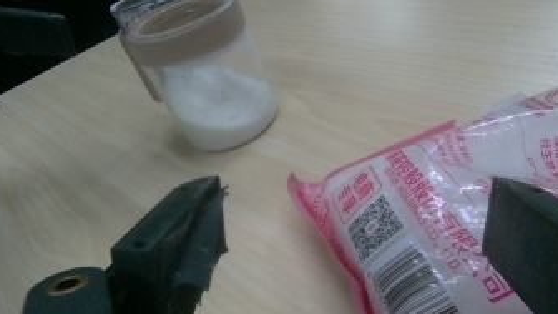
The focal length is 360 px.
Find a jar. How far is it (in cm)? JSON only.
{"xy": [200, 72], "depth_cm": 23.5}
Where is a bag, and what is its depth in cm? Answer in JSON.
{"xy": [435, 208], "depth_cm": 12.9}
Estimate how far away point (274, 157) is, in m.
0.26
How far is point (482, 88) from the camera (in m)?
0.26
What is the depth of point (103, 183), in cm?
29.1
